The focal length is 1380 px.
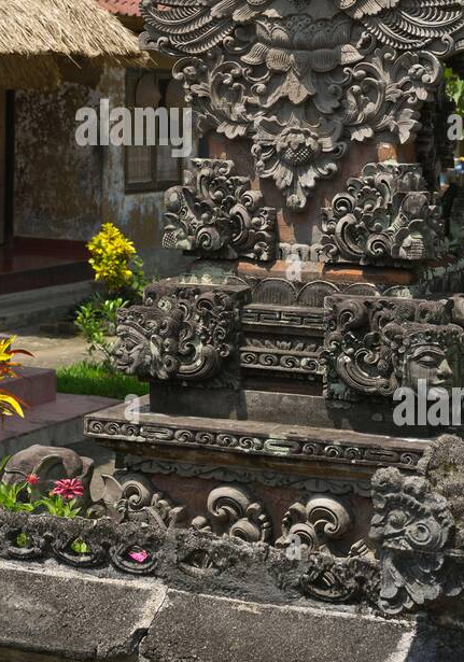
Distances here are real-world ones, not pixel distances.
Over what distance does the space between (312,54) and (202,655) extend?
2627 millimetres

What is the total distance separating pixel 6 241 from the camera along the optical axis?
16.0 m

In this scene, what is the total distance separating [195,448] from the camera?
17.8 feet

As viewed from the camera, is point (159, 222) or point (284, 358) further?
point (159, 222)

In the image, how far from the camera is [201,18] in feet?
18.6

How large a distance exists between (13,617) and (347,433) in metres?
1.70

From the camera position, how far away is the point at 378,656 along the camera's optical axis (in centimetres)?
379

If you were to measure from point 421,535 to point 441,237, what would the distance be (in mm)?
2372

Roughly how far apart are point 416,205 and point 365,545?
4.26 ft

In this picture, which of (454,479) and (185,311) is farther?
(185,311)

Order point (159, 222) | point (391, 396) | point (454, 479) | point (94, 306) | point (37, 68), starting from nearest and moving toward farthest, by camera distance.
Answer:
1. point (454, 479)
2. point (391, 396)
3. point (37, 68)
4. point (94, 306)
5. point (159, 222)

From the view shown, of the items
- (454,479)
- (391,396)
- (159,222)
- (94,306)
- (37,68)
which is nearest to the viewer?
(454,479)

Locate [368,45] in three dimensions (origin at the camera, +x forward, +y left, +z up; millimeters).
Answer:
(5485, -548, 1135)

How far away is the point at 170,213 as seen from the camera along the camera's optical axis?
580 cm

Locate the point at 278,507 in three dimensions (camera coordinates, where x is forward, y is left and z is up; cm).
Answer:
(545, -17, -67)

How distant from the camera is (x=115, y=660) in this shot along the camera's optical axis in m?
3.99

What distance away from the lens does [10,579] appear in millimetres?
4202

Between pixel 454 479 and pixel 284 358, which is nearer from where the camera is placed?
pixel 454 479

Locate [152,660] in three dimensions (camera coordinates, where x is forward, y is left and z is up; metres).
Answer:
(3.91, 0.22, -0.90)

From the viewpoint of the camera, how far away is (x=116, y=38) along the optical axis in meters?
12.3

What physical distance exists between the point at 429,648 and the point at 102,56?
8.95m

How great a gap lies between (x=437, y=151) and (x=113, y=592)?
8.68ft

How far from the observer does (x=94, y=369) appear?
1210cm
